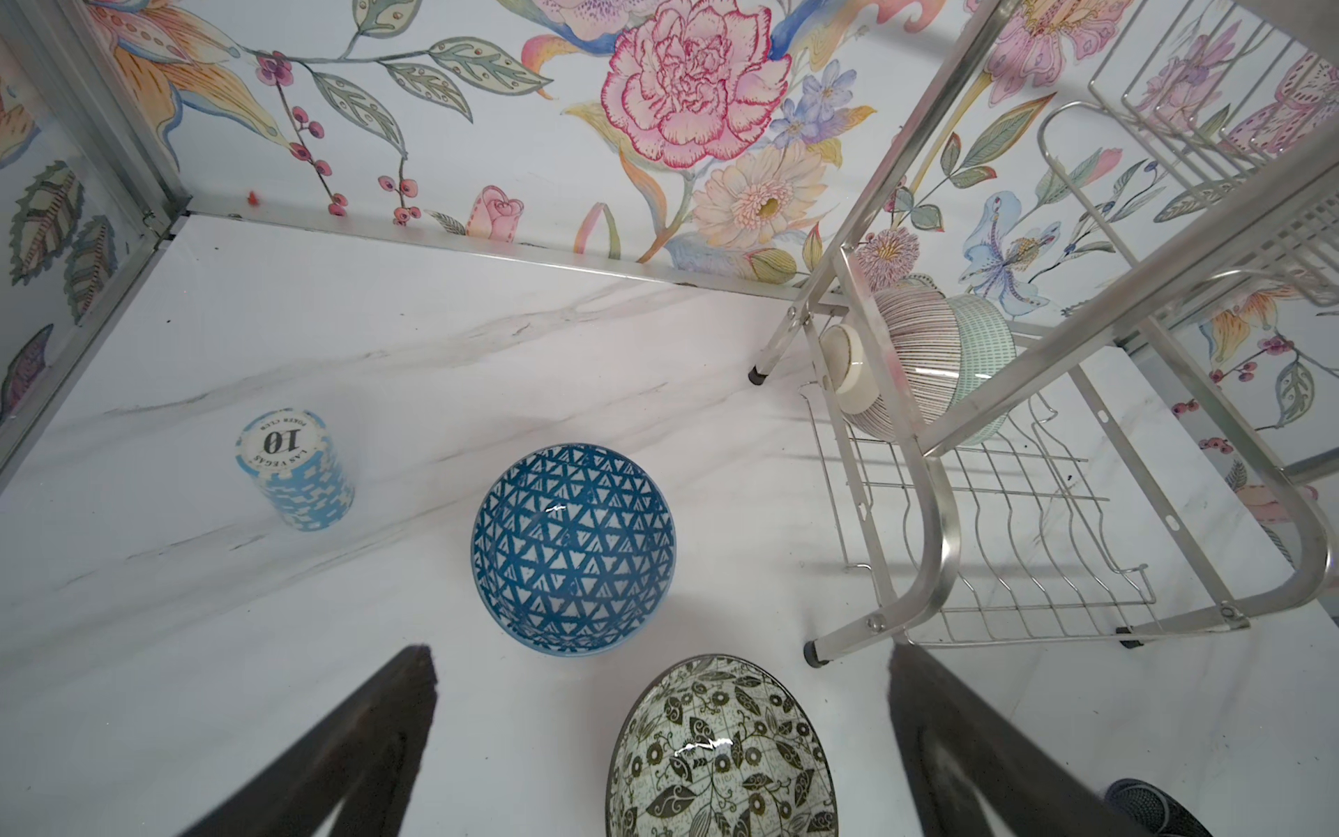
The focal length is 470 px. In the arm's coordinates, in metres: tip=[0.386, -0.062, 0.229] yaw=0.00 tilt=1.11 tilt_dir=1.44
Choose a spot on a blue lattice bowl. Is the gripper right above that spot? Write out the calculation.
Blue lattice bowl: pixel (574, 524)
Going straight down, the gripper lands at: (565, 739)
Gap right in the image ≈ -0.008 m
Gap up in the image ≈ 0.115 m
Image right, in the arm's axes = (cos(yaw), sin(yaw)) = (cos(0.00), sin(0.00)) = (1.000, 0.000)
Image up, in the arm's axes = (-sin(yaw), cos(yaw)) = (0.000, 1.000)
Move = gap right × image right + gap up × image up = -0.008 × (1.000, 0.000) + 0.115 × (0.000, 1.000) = (-0.008, 0.115) m
Goal = tip + move = (0.386, -0.062) + (-0.008, 0.115) = (0.378, 0.053) m
Length of the move = √((-0.008)² + 0.115²) = 0.115 m
Lined up (within 0.02 m)? 0.115 ≥ 0.02, so no
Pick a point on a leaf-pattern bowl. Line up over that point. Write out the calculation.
Leaf-pattern bowl: pixel (718, 765)
Going straight down, the gripper lands at: (565, 739)
Gap right in the image ≈ 0.088 m
Gap up in the image ≈ -0.012 m
Image right, in the arm's axes = (cos(yaw), sin(yaw)) = (cos(0.00), sin(0.00)) = (1.000, 0.000)
Image up, in the arm's axes = (-sin(yaw), cos(yaw)) = (0.000, 1.000)
Move = gap right × image right + gap up × image up = 0.088 × (1.000, 0.000) + (-0.012) × (0.000, 1.000) = (0.088, -0.012) m
Goal = tip + move = (0.386, -0.062) + (0.088, -0.012) = (0.474, -0.074) m
Length of the move = √(0.088² + (-0.012)²) = 0.089 m
Already lined up (within 0.02 m)? 0.089 ≥ 0.02, so no
